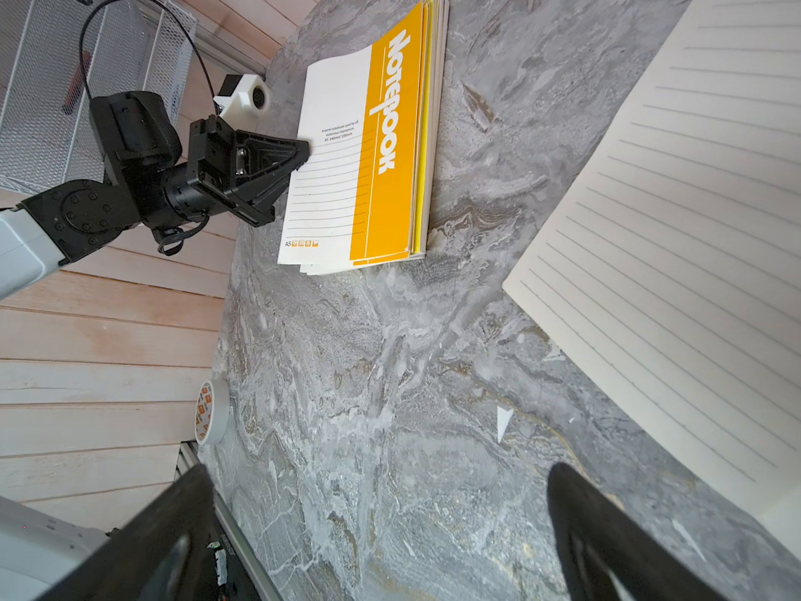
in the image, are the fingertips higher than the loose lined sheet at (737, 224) no
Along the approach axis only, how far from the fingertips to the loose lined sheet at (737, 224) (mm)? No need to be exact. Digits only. 78
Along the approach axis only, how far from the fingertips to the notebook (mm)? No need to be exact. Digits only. 270
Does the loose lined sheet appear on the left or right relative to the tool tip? right
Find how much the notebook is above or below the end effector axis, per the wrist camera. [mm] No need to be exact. 57 up
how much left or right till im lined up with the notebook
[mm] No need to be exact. 22 left
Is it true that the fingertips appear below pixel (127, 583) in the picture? no
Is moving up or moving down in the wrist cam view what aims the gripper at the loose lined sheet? up
